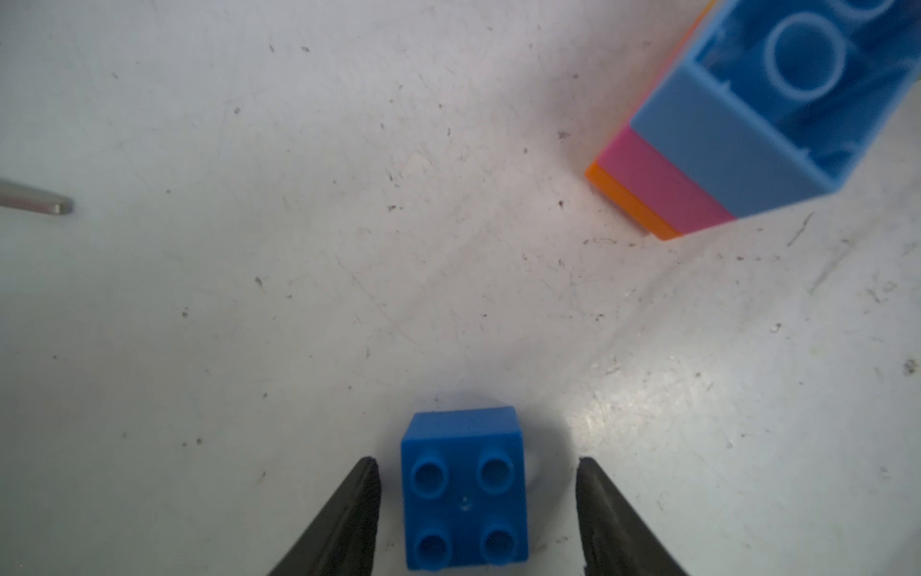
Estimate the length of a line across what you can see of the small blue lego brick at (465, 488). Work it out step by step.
True size ≈ 3.0 cm
Endpoints: (403, 492), (524, 485)
Apparent size = √((524 − 403)² + (492 − 485)²) = 121 px
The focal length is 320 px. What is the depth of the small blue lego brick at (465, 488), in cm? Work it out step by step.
Distance = focal length × true size / apparent size = 320 × 3.0 / 121 = 7.9 cm
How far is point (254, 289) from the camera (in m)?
0.093
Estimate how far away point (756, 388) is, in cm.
9.8
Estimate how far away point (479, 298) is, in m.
0.095
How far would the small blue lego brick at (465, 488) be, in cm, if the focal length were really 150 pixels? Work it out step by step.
Distance = focal length × true size / apparent size = 150 × 3.0 / 121 = 3.7 cm
